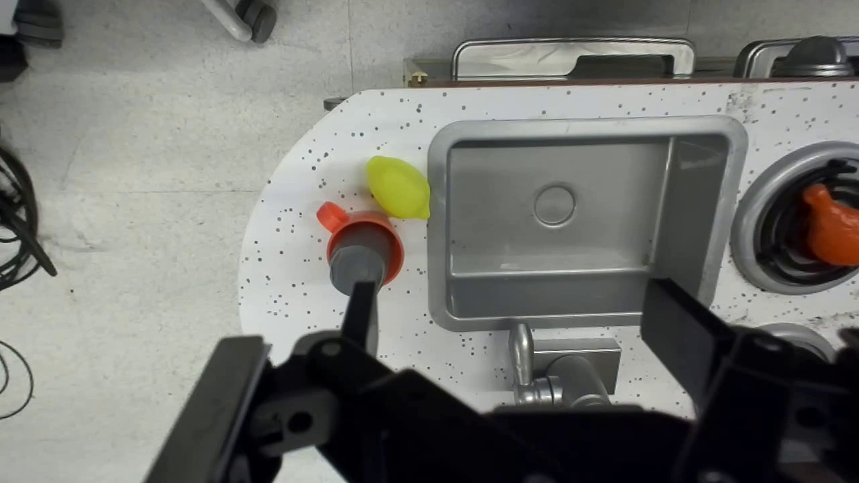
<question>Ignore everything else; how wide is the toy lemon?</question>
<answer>Approximately 4.4cm</answer>
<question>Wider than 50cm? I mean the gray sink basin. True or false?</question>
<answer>False</answer>
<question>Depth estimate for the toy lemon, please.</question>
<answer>Approximately 35.8cm</answer>
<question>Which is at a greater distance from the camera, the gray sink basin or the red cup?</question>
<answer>The gray sink basin</answer>
